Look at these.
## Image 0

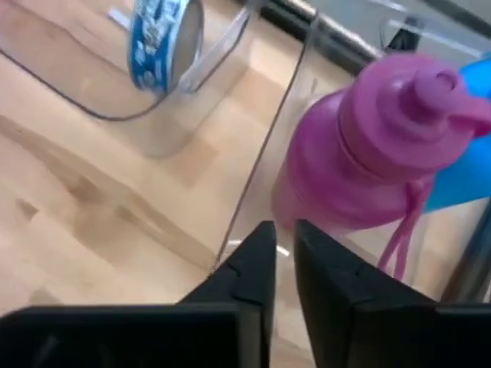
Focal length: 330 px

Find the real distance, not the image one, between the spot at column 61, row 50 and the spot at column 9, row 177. about 12.9 centimetres
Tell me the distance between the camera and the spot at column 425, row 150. about 12.0 centimetres
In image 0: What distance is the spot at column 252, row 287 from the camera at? about 6.5 centimetres
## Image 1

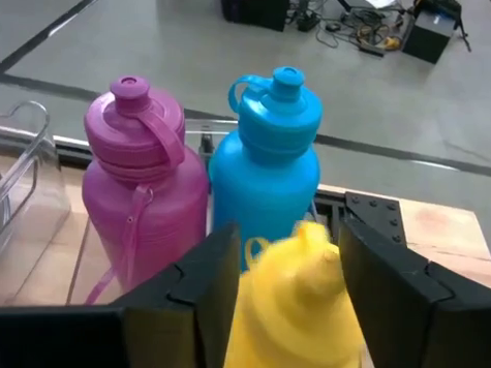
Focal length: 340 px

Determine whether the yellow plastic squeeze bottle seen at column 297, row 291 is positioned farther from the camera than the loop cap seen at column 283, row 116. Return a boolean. false
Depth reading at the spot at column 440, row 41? about 237.2 centimetres
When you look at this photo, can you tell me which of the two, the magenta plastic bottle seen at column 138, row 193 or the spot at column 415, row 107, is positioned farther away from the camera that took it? the spot at column 415, row 107
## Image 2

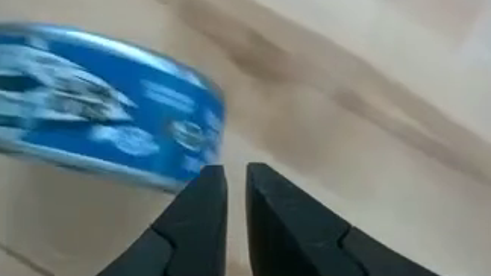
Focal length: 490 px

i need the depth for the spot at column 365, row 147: about 21.8 centimetres
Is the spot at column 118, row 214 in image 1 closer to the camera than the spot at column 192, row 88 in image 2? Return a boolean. false
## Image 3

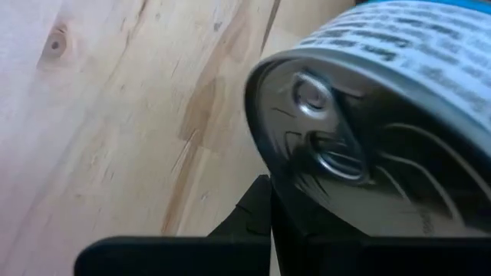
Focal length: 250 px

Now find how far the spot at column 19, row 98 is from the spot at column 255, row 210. about 10.8 centimetres
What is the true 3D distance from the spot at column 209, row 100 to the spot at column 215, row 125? about 1.2 centimetres
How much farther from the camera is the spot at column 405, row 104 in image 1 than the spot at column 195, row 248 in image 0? 179.6 centimetres
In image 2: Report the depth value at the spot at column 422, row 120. about 22.4 centimetres
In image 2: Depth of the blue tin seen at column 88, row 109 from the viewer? about 11.5 centimetres
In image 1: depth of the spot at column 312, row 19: about 255.3 centimetres
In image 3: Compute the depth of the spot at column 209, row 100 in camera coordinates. about 11.2 centimetres
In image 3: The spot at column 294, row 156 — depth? about 9.8 centimetres
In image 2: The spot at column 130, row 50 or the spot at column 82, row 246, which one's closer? the spot at column 130, row 50
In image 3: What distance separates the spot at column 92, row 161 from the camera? about 10.6 centimetres
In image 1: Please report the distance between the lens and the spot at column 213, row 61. about 211.5 centimetres
